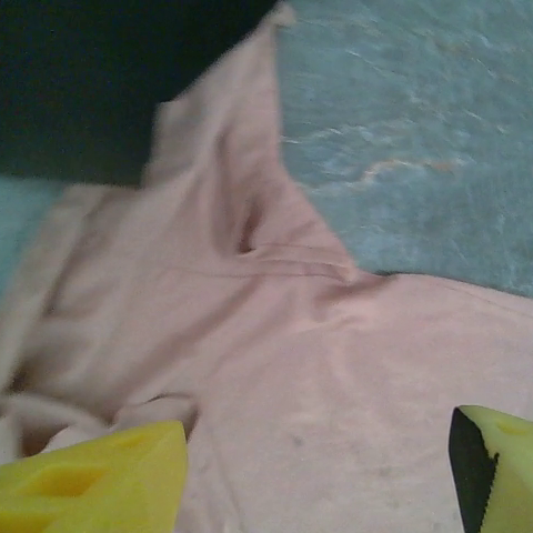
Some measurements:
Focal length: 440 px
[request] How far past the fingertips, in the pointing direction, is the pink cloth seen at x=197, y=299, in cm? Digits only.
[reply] 16.5
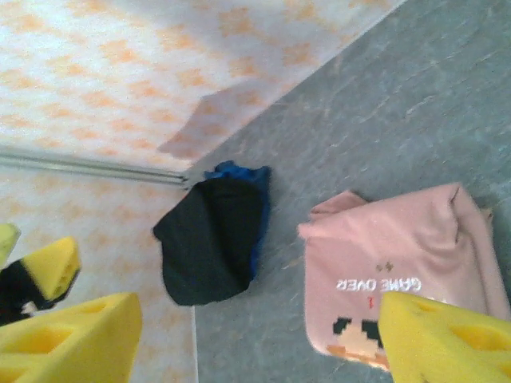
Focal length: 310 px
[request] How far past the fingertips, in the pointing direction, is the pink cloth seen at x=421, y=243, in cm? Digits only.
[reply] 19.2
